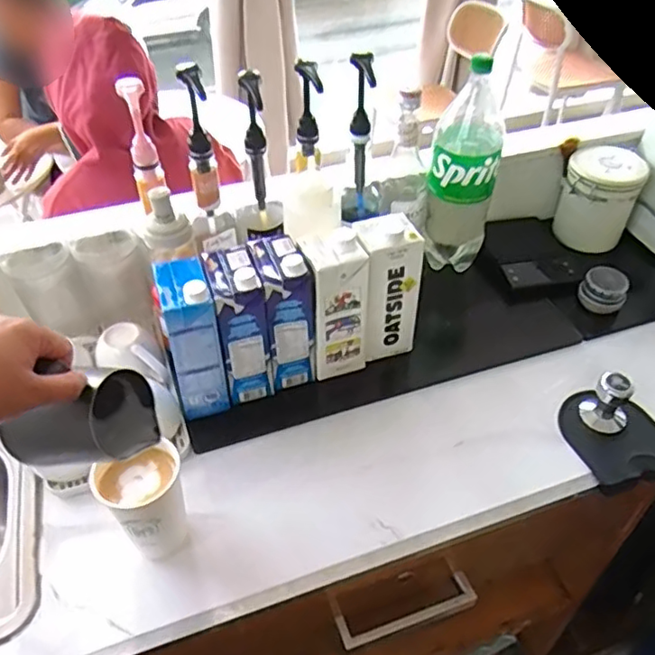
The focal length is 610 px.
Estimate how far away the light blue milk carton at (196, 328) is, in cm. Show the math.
Edge pixels: (177, 260), (206, 417)
Actual size: about 20.4 cm
Apparent size = sqrt((206 - 177)^2 + (417 - 260)^2) = 160 px
Distance = focal length * actual size / apparent size = 610 * 20.4 / 160 = 77.8 cm
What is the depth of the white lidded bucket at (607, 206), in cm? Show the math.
Edge pixels: (620, 146), (572, 249)
Actual size: about 20.0 cm
Apparent size = sqrt((620 - 572)^2 + (249 - 146)^2) = 114 px
Distance = focal length * actual size / apparent size = 610 * 20.0 / 114 = 107.0 cm
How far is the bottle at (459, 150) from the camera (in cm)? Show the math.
Edge pixels: (482, 53), (448, 265)
Actual size: about 33.1 cm
Apparent size = sqrt((482 - 448)^2 + (265 - 53)^2) = 215 px
Distance = focal length * actual size / apparent size = 610 * 33.1 / 215 = 93.9 cm
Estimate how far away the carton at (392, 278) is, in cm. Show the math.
Edge pixels: (385, 215), (401, 354)
Actual size: about 19.4 cm
Apparent size = sqrt((401 - 385)^2 + (354 - 215)^2) = 140 px
Distance = focal length * actual size / apparent size = 610 * 19.4 / 140 = 84.5 cm
